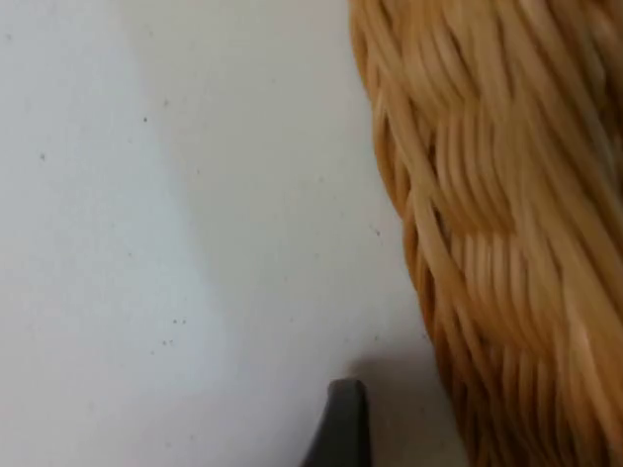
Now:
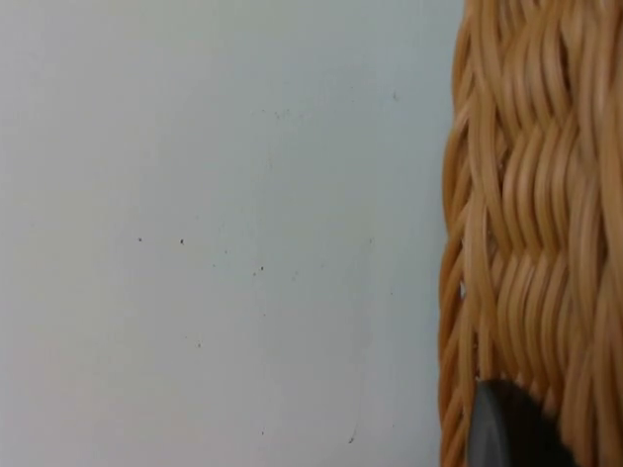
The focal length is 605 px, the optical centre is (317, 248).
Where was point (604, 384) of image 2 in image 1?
on the gripper
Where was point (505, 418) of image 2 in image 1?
on the gripper
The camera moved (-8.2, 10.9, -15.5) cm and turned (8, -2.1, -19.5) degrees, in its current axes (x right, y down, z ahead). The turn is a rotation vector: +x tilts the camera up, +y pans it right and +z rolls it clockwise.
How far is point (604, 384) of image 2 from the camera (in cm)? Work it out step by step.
Same point in image 1: it moves with the camera, so can't triangulate
Depth by eye ≈ 8.8 cm
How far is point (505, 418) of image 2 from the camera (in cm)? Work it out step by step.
Same point in image 1: it moves with the camera, so can't triangulate
Depth by eye ≈ 9.7 cm
